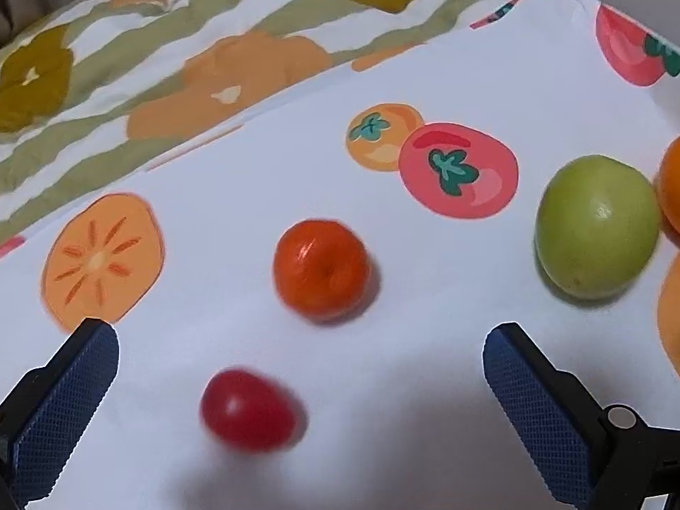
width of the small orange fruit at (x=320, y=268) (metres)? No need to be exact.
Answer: 0.04
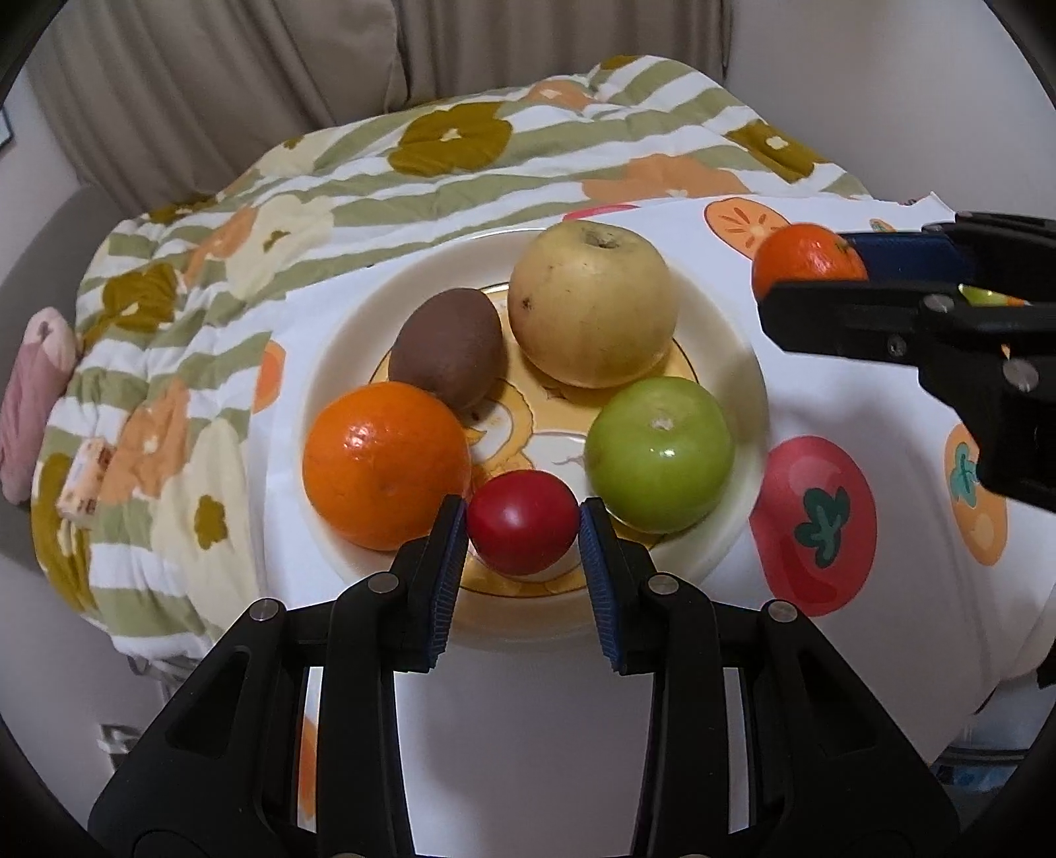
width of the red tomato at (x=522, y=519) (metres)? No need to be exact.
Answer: 0.03
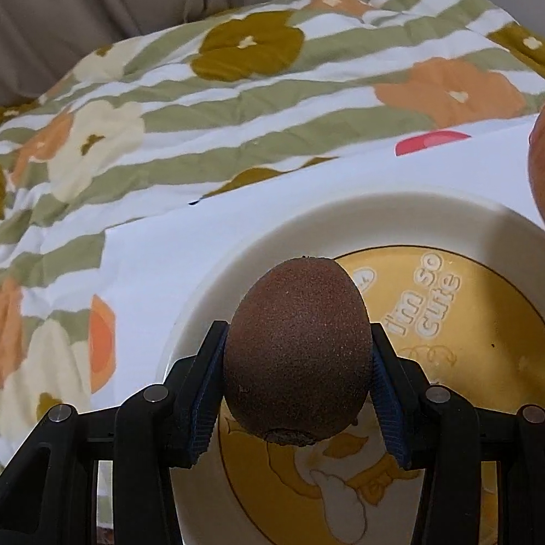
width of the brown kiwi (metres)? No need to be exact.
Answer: 0.04
